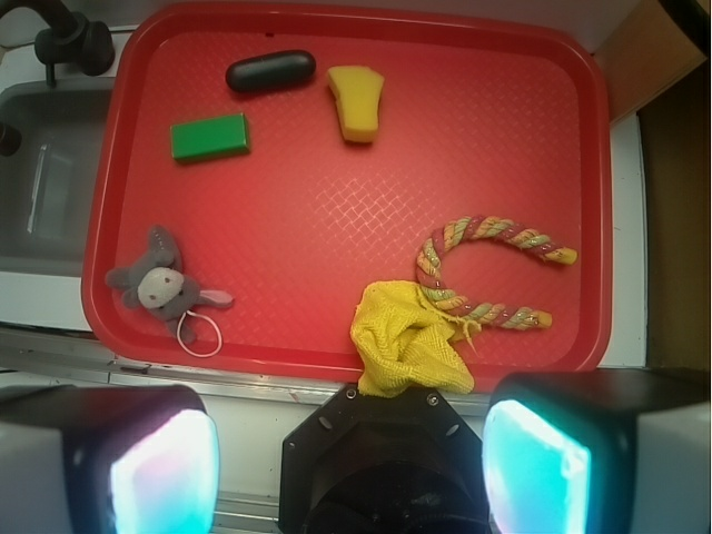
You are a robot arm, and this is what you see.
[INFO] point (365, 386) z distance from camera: 26.4 cm
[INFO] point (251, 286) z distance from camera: 29.2 cm
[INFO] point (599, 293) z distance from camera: 27.9 cm
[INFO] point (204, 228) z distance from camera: 29.6 cm
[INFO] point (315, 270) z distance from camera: 29.2 cm
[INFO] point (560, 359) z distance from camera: 28.2 cm
